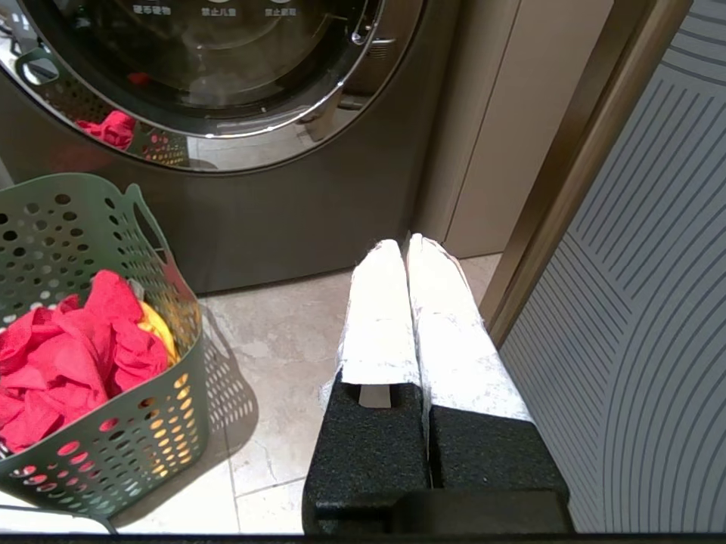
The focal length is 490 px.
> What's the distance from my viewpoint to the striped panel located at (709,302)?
Approx. 36.4 centimetres
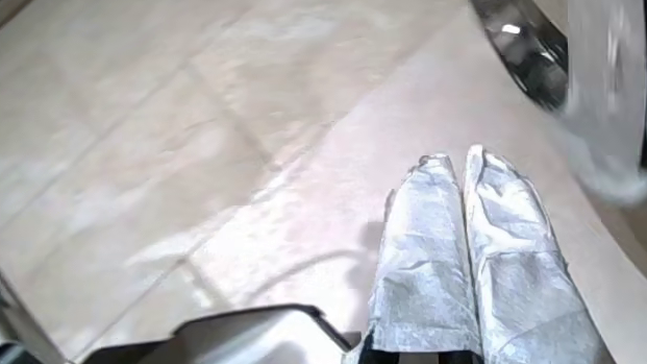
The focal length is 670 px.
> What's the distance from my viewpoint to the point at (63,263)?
Approx. 121.6 centimetres
